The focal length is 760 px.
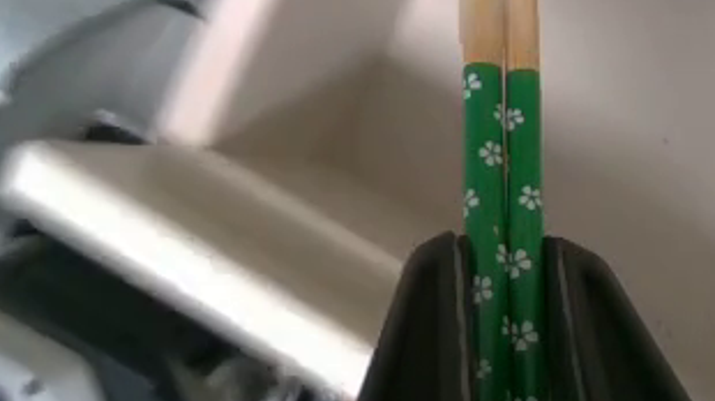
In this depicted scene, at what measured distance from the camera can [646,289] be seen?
35.9cm

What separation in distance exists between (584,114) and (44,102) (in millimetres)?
413

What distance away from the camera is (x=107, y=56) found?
57.1 cm

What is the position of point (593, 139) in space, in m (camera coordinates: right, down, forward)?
(0.115, -0.030, 0.360)

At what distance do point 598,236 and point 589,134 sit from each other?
0.163ft

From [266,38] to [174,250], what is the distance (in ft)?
0.241

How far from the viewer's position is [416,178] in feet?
1.289

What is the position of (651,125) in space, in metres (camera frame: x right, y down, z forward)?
(0.140, -0.036, 0.350)

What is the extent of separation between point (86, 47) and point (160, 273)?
1.314 ft

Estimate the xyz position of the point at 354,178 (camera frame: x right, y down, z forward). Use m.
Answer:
(0.000, -0.011, 0.397)

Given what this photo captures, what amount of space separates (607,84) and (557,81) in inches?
0.95

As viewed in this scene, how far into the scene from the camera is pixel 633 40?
1.145 feet

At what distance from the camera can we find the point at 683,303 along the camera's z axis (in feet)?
1.157

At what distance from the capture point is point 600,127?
35.8 centimetres

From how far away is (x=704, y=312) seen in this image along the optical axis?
350 mm

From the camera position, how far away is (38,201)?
9.43 inches

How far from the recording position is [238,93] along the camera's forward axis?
256 mm
